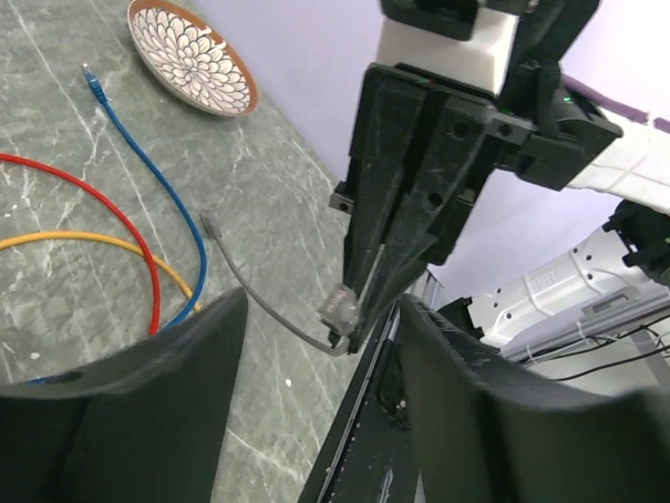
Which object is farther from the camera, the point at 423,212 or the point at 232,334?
the point at 423,212

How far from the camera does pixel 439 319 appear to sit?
116mm

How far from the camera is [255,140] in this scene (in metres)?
0.683

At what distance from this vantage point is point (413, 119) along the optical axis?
188 millimetres

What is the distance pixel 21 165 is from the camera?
38.2 cm

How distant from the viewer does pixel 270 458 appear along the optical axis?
416 mm

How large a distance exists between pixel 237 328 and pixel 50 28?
0.533 meters

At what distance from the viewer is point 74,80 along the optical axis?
0.475m

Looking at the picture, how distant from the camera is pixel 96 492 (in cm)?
6.5

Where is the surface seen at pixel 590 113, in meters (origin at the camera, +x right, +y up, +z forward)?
(0.173, 0.093, 0.288)

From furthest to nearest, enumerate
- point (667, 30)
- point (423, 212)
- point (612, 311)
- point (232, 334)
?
point (612, 311) → point (667, 30) → point (423, 212) → point (232, 334)

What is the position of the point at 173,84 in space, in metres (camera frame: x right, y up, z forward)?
(-0.204, 0.210, 0.544)

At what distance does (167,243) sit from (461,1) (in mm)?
379

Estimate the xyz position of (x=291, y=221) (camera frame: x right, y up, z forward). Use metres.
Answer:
(-0.064, 0.045, 0.642)

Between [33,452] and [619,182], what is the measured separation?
394 millimetres

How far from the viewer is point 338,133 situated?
0.828m

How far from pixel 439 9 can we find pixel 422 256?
0.392 feet

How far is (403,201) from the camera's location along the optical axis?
0.200 meters

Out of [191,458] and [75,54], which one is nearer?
[191,458]

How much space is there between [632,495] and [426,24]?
0.185 meters

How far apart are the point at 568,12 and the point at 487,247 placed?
2.124ft

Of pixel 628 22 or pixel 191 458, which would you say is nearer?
pixel 191 458

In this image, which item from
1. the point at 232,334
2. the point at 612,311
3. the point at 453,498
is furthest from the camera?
the point at 612,311
